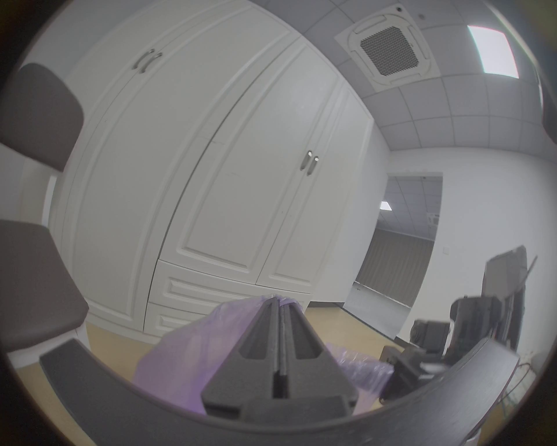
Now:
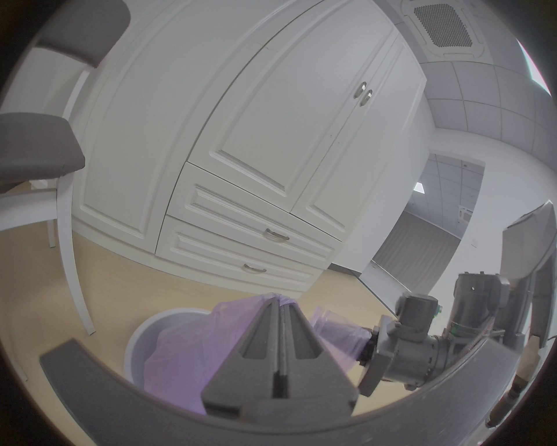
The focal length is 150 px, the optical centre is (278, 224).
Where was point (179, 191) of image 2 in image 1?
[156, 283]
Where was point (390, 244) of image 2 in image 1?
[370, 262]
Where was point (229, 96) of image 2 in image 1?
[186, 197]
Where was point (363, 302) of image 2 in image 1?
[349, 333]
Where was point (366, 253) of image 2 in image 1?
[345, 283]
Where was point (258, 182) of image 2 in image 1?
[223, 267]
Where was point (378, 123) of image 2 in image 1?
[327, 184]
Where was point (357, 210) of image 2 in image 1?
[319, 264]
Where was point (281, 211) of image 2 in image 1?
[247, 285]
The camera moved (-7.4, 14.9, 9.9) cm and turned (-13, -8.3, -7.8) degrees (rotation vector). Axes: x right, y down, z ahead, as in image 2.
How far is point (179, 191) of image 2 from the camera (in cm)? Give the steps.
Match in image 1: (156, 283)
Lens distortion: too large to triangulate
Estimated depth: about 40.8 cm
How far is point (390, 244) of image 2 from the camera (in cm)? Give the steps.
Match in image 1: (370, 262)
Lens distortion: too large to triangulate
Estimated depth: about 530.3 cm
